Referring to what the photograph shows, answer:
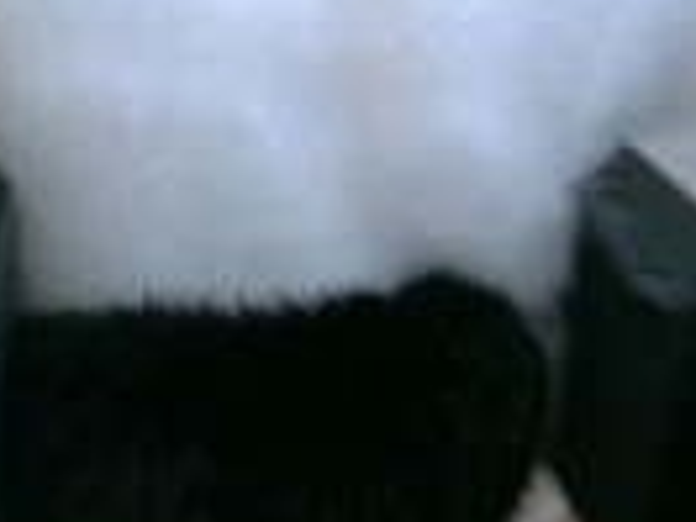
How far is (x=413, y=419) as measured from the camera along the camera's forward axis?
8.3cm

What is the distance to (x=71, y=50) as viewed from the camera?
8.1 cm

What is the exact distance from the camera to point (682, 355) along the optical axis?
0.251 ft

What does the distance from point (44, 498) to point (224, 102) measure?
0.102 feet

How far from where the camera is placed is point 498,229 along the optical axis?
86mm

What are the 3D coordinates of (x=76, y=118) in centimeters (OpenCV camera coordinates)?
(-2.0, -1.0, 8.2)

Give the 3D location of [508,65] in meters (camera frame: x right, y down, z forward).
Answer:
(0.011, -0.014, 0.083)

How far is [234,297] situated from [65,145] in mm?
17

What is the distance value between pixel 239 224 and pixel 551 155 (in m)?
0.023

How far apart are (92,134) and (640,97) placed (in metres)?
0.042

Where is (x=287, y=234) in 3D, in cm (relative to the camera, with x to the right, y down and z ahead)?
(-0.5, -0.2, 8.3)

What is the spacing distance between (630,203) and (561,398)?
0.051 ft

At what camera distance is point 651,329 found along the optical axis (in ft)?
0.256

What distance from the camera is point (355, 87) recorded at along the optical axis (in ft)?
0.268

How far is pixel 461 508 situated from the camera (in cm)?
8.3

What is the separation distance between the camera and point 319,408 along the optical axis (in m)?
0.083

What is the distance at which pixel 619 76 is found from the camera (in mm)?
89
